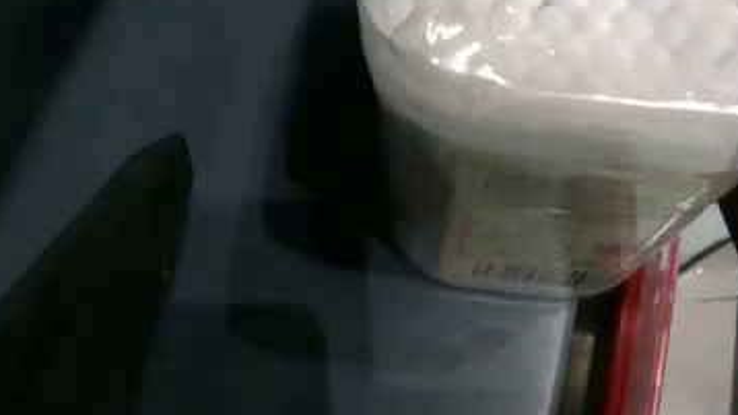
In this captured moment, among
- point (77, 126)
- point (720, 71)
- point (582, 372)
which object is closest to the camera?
point (720, 71)

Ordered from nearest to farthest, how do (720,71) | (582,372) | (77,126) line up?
1. (720,71)
2. (582,372)
3. (77,126)

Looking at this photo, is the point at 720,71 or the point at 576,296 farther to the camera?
the point at 576,296

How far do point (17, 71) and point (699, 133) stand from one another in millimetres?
172

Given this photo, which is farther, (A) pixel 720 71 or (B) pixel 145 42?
(B) pixel 145 42

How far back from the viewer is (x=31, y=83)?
0.181 metres

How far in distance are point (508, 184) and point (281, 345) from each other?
0.075 m

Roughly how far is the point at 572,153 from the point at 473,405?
0.074 m

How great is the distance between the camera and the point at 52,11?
0.189 m

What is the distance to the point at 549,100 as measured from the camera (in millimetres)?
74

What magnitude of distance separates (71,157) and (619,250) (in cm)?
13.2

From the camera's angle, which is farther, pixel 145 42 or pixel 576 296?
pixel 145 42

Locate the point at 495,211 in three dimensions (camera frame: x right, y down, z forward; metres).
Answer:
(0.020, 0.001, 0.103)

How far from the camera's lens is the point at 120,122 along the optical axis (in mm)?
175

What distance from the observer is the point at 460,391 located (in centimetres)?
14.0

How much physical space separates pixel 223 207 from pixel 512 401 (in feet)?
0.259

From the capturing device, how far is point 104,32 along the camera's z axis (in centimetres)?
18.5

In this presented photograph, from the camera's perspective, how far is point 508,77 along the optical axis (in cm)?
7.4

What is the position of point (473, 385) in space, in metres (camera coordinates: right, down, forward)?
(0.022, 0.037, 0.140)

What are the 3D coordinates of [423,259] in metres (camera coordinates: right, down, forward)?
(0.012, 0.011, 0.140)

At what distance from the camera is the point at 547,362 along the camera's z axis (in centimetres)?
14.1

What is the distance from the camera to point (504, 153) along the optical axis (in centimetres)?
8.4

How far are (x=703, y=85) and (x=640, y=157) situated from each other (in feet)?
0.039
